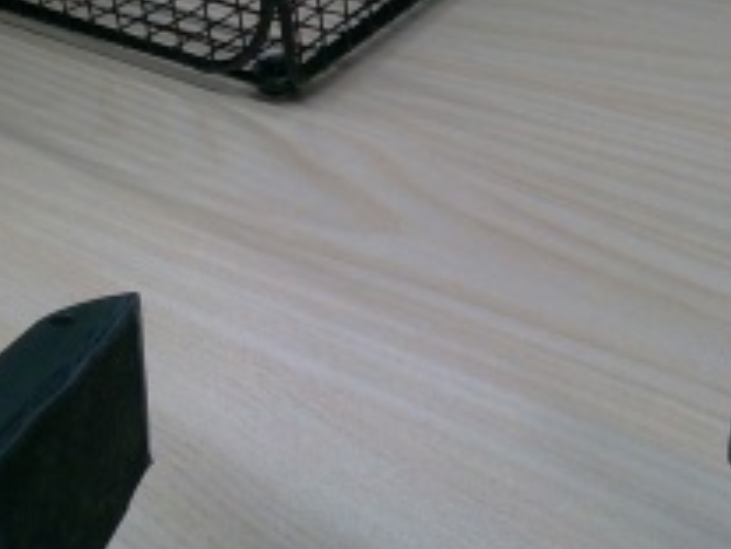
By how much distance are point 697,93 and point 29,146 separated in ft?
0.667

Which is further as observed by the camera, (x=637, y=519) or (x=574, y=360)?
(x=574, y=360)

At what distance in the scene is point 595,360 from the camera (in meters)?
0.160

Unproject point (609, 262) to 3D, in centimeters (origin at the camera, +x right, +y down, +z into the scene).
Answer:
(5.8, -0.3, 18.1)

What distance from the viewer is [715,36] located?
0.263 metres

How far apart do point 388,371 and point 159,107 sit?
0.128 meters

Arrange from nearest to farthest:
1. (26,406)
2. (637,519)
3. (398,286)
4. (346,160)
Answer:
(26,406)
(637,519)
(398,286)
(346,160)

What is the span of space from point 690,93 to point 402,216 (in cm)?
10.7

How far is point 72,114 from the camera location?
0.781 ft

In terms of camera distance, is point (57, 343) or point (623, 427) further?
point (623, 427)

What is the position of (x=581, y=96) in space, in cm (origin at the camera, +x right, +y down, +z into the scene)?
(6.7, -5.5, 23.6)

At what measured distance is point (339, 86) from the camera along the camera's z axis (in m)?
0.246

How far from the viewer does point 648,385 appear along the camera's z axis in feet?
0.507

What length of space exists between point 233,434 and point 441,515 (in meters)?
0.043

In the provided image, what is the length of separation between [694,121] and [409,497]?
150 mm

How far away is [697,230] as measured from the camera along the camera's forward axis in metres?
0.189

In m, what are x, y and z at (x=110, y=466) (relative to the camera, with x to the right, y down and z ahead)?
(-0.026, 0.020, 0.079)

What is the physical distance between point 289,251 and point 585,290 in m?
0.071

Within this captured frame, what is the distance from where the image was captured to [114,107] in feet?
0.789

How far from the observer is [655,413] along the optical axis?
0.149 metres

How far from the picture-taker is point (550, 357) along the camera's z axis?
16.1 cm

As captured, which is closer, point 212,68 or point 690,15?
point 212,68

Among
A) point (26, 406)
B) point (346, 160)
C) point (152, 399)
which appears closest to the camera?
point (26, 406)
